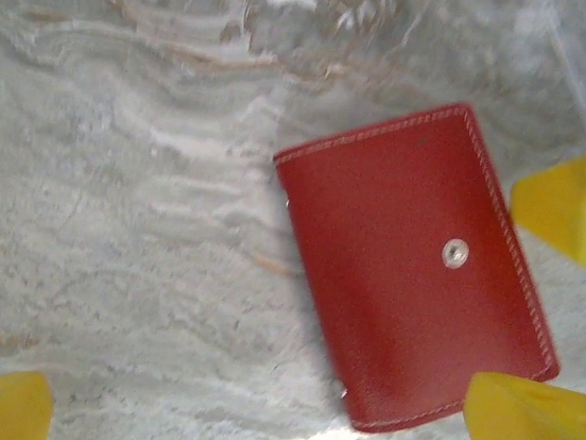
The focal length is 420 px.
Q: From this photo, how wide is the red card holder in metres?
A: approx. 0.080 m
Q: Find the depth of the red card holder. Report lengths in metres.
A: approx. 0.151 m
